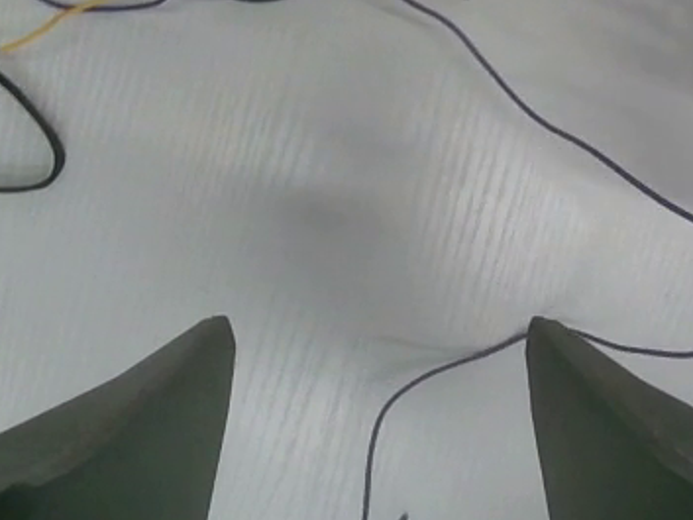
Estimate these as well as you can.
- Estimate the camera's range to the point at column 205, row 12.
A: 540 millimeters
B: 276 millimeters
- B
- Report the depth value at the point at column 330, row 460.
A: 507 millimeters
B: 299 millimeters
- B
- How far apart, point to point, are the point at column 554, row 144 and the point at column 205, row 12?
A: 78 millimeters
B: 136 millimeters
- B
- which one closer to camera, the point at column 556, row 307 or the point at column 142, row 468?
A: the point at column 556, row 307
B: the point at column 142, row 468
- B
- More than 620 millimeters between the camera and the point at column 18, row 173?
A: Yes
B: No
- B
